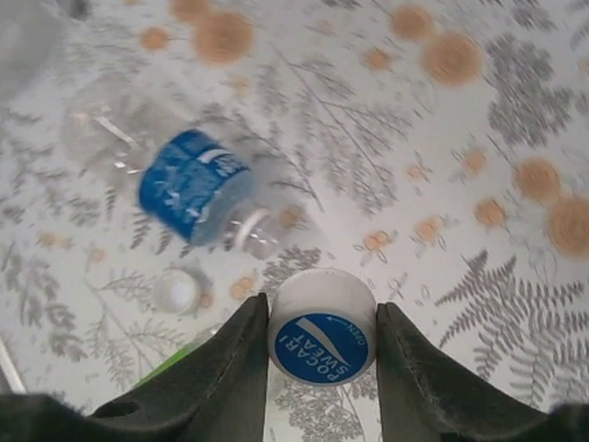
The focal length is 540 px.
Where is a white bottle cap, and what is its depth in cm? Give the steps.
Position in the image: (323, 317)
Endpoints: (321, 269), (321, 385)
Apparent span = 385 - 269 = 116 px
True span ≈ 3.1 cm
Depth = focal length * true span / apparent span = 540 * 3.1 / 116 = 14.4 cm
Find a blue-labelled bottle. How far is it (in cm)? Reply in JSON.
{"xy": [170, 164], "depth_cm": 32.8}
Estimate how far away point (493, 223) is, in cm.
36.0
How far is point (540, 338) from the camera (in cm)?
34.2
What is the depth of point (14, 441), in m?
0.034
